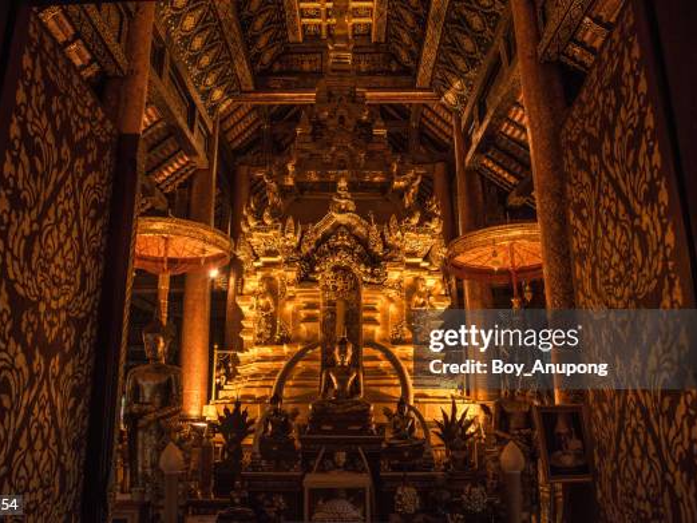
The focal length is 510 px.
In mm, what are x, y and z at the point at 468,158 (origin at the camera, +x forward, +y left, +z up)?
(10969, -2599, 2228)

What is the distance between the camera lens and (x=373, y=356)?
31.6 feet

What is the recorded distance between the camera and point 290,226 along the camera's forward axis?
10.6m

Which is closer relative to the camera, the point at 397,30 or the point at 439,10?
the point at 439,10

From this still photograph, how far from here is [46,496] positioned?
2204 mm

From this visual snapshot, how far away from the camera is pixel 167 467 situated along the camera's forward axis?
2.59 m

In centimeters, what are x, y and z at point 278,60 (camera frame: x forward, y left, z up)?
(1373, 190, 547)

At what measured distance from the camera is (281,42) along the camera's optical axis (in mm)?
13127

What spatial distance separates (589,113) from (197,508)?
3.85 m

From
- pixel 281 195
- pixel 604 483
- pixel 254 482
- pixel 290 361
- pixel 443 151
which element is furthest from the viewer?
pixel 443 151

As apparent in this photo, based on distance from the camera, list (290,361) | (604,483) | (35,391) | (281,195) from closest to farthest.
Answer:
(35,391), (604,483), (290,361), (281,195)

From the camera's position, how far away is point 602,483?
8.42ft

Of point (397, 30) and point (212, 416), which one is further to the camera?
point (397, 30)

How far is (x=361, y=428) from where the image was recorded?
521 centimetres

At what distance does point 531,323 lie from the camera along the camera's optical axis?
8.00 metres

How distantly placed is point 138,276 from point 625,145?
54.1 feet

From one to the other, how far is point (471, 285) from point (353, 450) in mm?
6872

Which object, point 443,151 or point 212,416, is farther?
point 443,151

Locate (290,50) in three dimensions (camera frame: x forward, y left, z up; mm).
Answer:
(13295, 1521, 5574)

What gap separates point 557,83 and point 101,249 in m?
5.67

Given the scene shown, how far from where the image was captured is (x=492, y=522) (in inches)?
133

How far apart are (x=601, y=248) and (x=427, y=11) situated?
9.77 metres

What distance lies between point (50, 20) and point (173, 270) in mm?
4377
